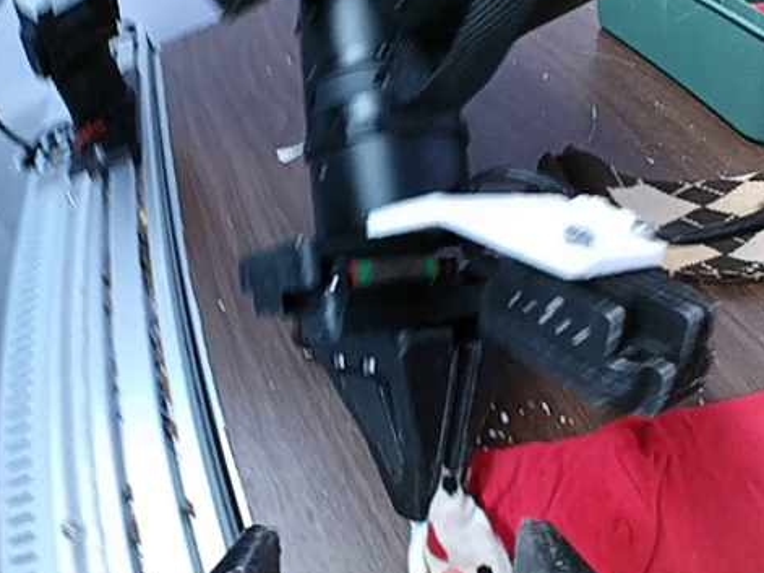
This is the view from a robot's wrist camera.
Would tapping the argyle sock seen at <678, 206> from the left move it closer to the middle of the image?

no

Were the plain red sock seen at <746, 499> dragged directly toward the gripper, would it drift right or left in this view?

left

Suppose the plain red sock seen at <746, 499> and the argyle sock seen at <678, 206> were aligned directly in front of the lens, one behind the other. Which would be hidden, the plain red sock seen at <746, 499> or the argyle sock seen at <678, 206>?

the argyle sock

